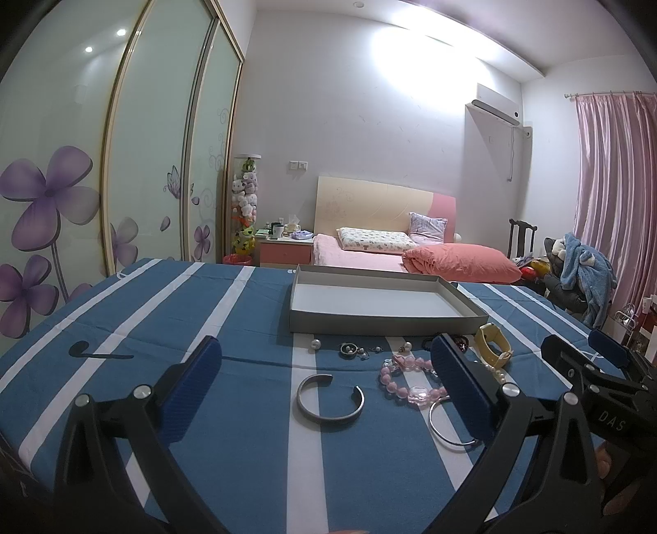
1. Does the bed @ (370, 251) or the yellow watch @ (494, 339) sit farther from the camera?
The bed
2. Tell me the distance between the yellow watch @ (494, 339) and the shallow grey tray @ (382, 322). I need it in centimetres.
19.6 centimetres
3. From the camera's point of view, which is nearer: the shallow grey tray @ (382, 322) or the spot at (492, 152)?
The shallow grey tray @ (382, 322)
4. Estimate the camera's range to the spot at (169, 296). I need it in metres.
0.382 metres
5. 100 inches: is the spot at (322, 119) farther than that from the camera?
No
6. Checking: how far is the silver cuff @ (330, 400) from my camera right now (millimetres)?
227 millimetres
